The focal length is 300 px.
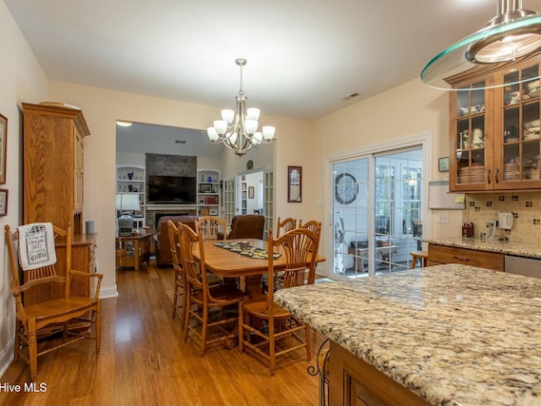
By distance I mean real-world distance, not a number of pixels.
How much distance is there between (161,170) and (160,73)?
5.59 meters

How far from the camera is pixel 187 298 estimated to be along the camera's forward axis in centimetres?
265

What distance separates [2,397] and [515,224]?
400 cm

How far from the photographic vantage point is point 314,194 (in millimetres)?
5193

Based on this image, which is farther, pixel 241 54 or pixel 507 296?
pixel 241 54

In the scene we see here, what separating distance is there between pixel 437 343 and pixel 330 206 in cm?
420

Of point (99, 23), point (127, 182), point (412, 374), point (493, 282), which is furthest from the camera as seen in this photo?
point (127, 182)

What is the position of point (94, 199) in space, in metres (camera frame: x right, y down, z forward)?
(-2.20, -0.05, 3.69)

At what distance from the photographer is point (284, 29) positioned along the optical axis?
8.08 ft

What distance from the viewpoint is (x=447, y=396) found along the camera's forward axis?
0.51 metres

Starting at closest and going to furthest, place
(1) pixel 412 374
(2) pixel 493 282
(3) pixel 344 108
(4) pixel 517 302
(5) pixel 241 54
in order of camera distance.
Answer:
(1) pixel 412 374, (4) pixel 517 302, (2) pixel 493 282, (5) pixel 241 54, (3) pixel 344 108

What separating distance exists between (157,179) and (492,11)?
7.90 meters

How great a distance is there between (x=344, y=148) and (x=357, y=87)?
3.29ft

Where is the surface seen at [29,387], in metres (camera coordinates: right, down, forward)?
(-1.57, 1.20, 1.92)

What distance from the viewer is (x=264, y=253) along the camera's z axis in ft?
9.20

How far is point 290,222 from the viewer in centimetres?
379

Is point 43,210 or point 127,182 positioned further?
point 127,182

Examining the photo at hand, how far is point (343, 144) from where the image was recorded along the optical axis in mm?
4556

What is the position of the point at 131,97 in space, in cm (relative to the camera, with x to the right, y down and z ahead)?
(-183, -139, 390)

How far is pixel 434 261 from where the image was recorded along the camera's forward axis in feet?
8.76

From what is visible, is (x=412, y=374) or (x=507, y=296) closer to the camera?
(x=412, y=374)

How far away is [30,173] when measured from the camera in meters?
2.57

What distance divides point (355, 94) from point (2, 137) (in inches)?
145
